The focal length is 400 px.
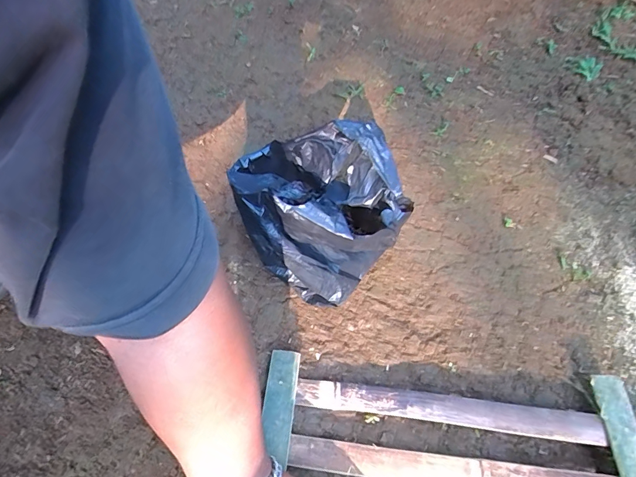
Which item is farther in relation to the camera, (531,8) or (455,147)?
(531,8)

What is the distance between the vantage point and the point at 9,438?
1.295ft

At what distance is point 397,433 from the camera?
0.419 meters

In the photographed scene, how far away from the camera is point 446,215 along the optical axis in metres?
0.586

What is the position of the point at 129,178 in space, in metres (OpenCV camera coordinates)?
(-0.078, -0.025, 0.159)

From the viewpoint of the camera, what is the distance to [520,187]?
62.6cm

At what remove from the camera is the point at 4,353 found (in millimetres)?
445

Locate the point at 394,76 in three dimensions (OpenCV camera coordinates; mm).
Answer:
(147, -315, 779)

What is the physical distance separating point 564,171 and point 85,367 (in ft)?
2.427

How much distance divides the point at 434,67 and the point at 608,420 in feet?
2.131

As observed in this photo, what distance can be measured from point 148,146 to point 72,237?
0.158 ft

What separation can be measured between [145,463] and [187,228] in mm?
325

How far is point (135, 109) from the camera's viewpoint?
15.5cm

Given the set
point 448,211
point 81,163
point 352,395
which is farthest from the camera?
point 448,211

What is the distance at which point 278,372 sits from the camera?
432mm

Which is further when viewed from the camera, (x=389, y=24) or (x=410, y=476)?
(x=389, y=24)

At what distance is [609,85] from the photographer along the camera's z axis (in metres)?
0.778

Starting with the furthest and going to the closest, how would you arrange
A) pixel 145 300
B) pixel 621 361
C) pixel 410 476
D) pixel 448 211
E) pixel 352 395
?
pixel 448 211, pixel 621 361, pixel 352 395, pixel 410 476, pixel 145 300

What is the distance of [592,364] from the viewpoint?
0.470m

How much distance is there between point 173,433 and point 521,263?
476mm

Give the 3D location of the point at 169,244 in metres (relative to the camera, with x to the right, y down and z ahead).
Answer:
(-0.070, 0.003, 0.182)

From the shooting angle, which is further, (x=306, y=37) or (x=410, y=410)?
(x=306, y=37)

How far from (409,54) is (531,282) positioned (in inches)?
20.98
